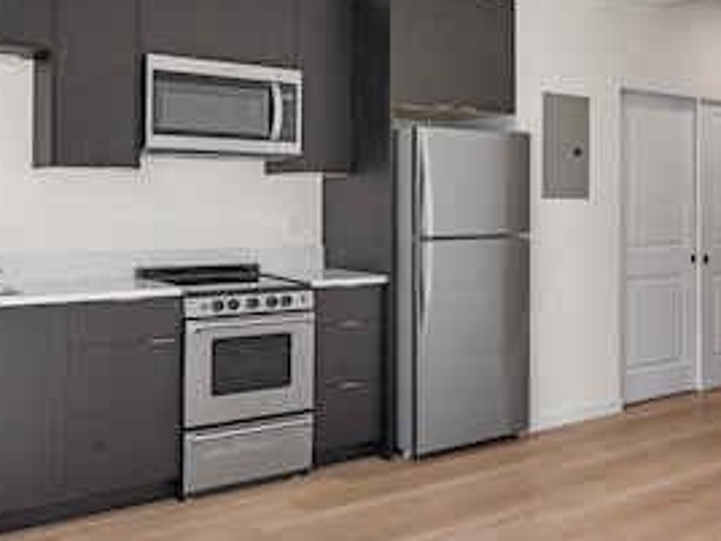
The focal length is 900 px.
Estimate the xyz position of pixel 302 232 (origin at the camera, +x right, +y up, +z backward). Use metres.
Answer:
(-0.30, 0.22, -4.96)

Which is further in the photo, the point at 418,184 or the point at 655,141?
the point at 655,141

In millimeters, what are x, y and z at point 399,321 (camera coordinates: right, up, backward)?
(209, -248, -4570)

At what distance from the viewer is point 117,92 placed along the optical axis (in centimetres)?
404

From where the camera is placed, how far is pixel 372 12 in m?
4.60

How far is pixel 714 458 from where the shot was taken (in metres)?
4.44

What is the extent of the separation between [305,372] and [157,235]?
0.98m

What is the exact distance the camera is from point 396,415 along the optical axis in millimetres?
4626

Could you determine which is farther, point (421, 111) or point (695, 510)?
point (421, 111)

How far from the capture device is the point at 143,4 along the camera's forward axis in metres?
4.07

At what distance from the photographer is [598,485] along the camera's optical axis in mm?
4081

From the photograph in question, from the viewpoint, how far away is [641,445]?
4707 mm

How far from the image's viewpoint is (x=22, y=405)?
368 centimetres

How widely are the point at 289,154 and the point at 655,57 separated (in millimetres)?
2596

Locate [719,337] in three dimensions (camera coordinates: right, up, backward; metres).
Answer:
(2.49, -0.46, -6.06)

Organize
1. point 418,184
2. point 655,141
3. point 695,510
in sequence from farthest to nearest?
point 655,141
point 418,184
point 695,510

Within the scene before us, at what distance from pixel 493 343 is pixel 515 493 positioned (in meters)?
0.95

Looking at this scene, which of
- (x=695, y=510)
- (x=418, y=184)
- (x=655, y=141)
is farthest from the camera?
(x=655, y=141)

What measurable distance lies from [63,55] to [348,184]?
5.10ft

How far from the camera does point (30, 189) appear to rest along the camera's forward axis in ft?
13.6

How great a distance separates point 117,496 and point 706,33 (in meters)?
4.57

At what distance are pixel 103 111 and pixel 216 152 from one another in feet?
1.71

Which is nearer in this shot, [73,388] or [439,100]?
[73,388]
